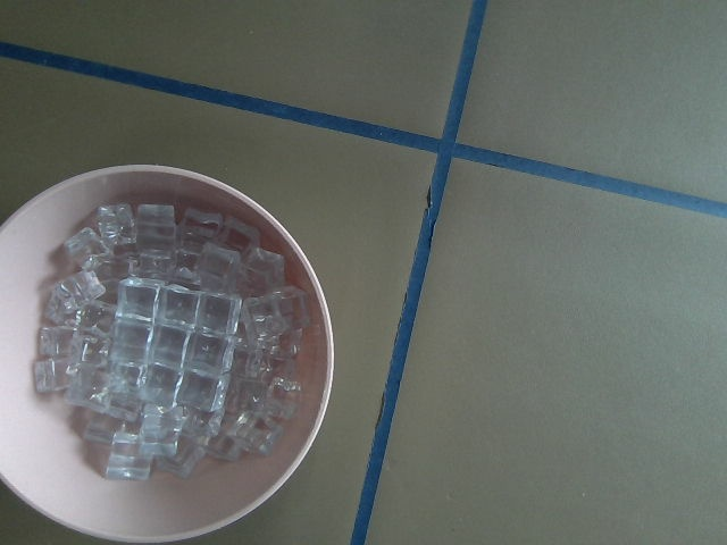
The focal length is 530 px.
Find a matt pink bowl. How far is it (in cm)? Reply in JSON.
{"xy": [43, 466], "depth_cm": 30.5}
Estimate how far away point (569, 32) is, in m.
0.37
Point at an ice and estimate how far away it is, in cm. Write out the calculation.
Pixel: (84, 244)
Endpoints: (71, 259), (99, 238)
Size in pixels = sqrt((99 - 71)^2 + (259 - 238)^2) = 35 px
Actual size ≈ 2.2 cm
Distance = focal length * actual size / size in pixels = 530 * 2.2 / 35 = 33.3 cm
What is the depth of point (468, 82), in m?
0.37
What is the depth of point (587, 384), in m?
0.38
